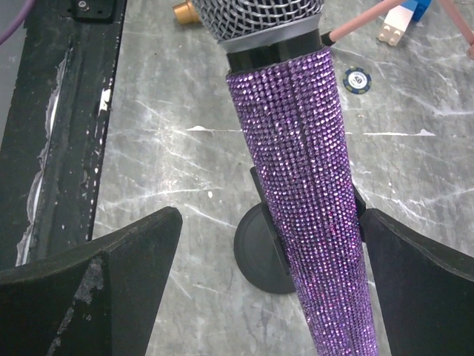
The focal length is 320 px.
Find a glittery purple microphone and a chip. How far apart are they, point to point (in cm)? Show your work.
Glittery purple microphone: at (265, 31), depth ≈ 10.3 cm
Chip: at (357, 79), depth ≈ 44.7 cm
Offset across the image ≈ 14.2 cm
Depth offset = 44.7 - 10.3 = 34.4 cm
Distance = sqrt(offset across the image^2 + depth offset^2) = sqrt(14.2^2 + 34.4^2) = 37.2 cm
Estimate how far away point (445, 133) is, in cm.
43.8
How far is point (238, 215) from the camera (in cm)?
38.9
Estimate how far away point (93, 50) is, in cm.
43.1
